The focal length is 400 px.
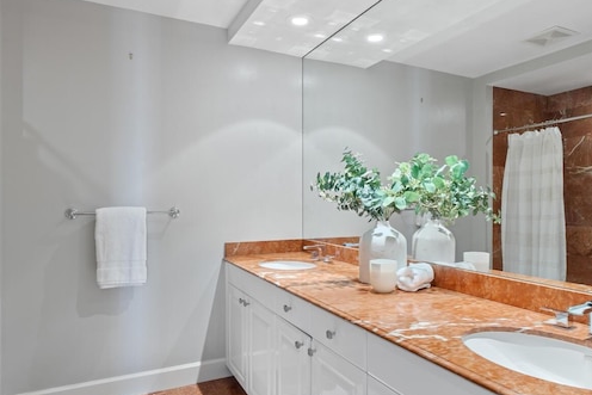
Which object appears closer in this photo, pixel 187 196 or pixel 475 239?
pixel 475 239

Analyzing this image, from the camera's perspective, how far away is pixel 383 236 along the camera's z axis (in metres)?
1.91

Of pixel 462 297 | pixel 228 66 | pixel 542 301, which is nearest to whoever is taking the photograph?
pixel 542 301

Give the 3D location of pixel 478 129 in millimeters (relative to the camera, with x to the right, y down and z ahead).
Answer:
(770, -287, 1701)

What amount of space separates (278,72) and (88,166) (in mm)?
1423

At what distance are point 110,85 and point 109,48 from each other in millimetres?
224

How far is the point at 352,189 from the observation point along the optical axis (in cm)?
200

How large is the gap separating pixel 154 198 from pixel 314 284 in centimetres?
129

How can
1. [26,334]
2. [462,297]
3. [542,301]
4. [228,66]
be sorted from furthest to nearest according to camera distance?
1. [228,66]
2. [26,334]
3. [462,297]
4. [542,301]

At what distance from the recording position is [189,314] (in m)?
2.67

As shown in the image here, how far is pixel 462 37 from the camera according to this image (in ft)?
6.01

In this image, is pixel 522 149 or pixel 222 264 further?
pixel 222 264

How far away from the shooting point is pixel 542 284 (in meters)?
1.36

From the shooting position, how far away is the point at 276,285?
1887 millimetres

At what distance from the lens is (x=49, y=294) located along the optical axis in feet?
7.72

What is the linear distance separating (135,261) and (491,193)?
6.50 feet

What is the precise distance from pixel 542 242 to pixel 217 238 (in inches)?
77.2

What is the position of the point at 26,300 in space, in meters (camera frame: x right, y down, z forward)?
(-1.53, 0.58, 2.31)

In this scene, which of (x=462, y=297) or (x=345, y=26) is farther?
(x=345, y=26)

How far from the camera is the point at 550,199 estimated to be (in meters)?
1.37

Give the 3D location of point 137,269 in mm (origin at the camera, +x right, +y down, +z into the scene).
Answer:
(-955, 435, 2450)

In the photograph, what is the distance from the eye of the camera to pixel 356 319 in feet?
4.25

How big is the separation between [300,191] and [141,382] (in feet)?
5.38
